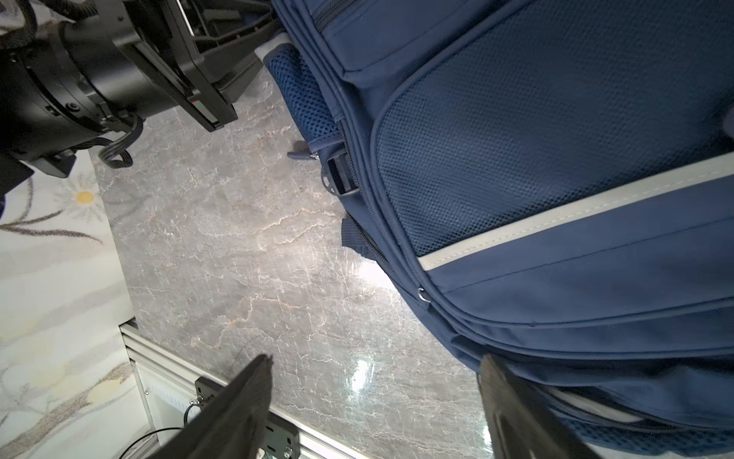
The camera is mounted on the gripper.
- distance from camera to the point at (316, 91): 16.6 centimeters.
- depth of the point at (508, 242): 14.2 centimeters.
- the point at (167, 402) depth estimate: 53.8 centimeters.
